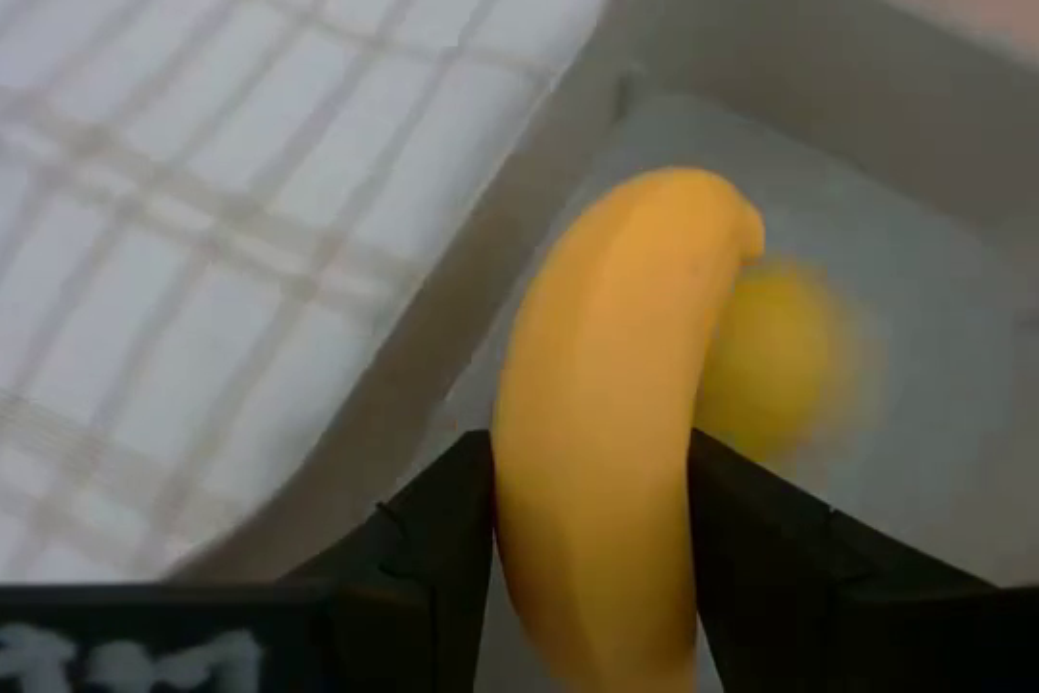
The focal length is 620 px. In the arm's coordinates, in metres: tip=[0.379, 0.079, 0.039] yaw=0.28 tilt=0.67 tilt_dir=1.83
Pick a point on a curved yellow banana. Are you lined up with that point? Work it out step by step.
Curved yellow banana: at (620, 385)
Going straight down, the gripper lands at: (582, 452)
Gap right in the picture ≈ 0.004 m
Gap up in the picture ≈ 0.006 m
Picture right, in the arm's axes = (cos(yaw), sin(yaw)) = (cos(0.28), sin(0.28)) = (0.961, 0.276)
Picture up, in the arm's axes = (-sin(yaw), cos(yaw)) = (-0.276, 0.961)
Move = gap right × picture right + gap up × picture up = 0.004 × (0.961, 0.276) + 0.006 × (-0.276, 0.961) = (0.002, 0.007) m
New position = tip + move = (0.379, 0.079) + (0.002, 0.007) = (0.381, 0.086) m
Distance to move = √(0.002² + 0.007²) = 0.007 m
Lined up (within 0.02 m)? 0.007 < 0.02, so yes
